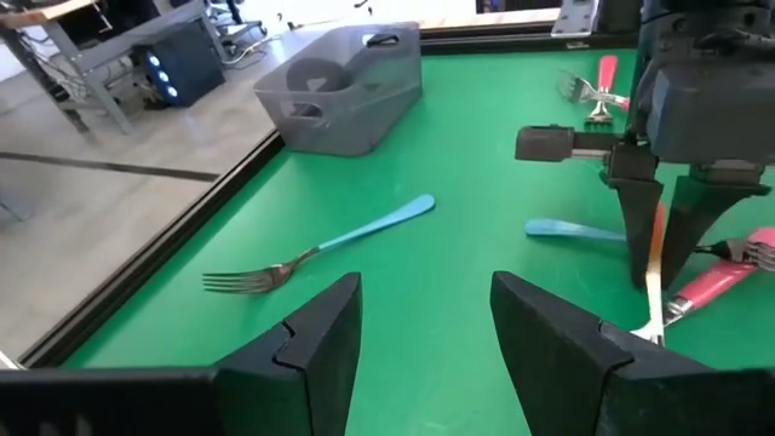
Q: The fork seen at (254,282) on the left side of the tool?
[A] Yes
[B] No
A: [A] Yes
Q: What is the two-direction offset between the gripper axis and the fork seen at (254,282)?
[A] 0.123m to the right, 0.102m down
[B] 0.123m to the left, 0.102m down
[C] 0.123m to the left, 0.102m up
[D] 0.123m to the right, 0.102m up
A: [B] 0.123m to the left, 0.102m down
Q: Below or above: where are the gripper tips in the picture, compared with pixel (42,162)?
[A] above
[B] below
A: [B] below
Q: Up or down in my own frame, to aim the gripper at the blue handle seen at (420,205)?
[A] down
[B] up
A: [A] down
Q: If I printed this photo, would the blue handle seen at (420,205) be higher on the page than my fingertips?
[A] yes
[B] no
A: [A] yes
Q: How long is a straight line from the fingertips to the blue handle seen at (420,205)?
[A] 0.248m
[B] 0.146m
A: [A] 0.248m
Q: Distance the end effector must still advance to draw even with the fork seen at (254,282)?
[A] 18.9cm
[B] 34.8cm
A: [A] 18.9cm
